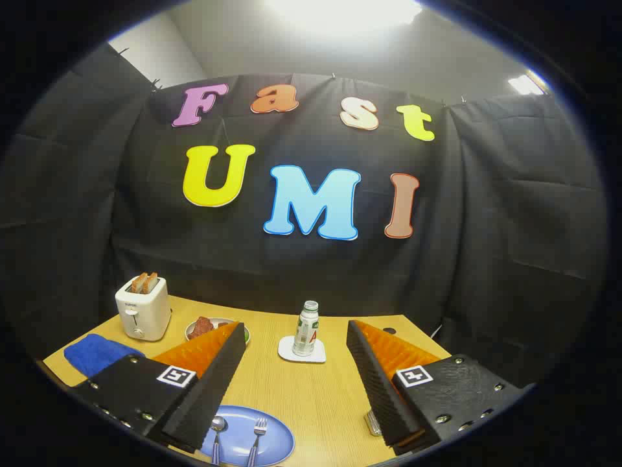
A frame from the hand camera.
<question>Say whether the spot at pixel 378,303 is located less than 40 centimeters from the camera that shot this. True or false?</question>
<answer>False</answer>
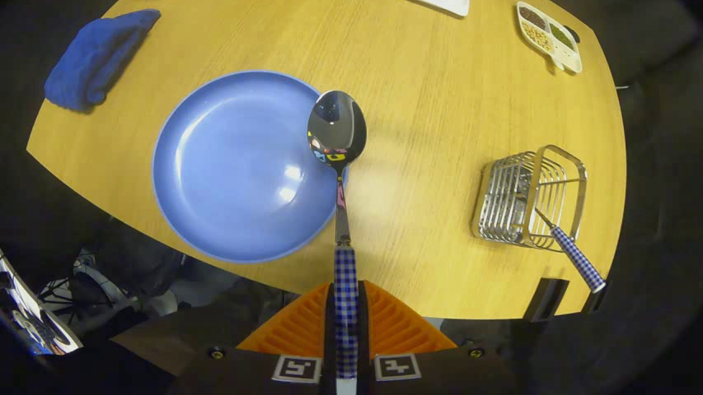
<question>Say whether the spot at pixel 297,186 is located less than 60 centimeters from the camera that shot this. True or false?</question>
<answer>True</answer>
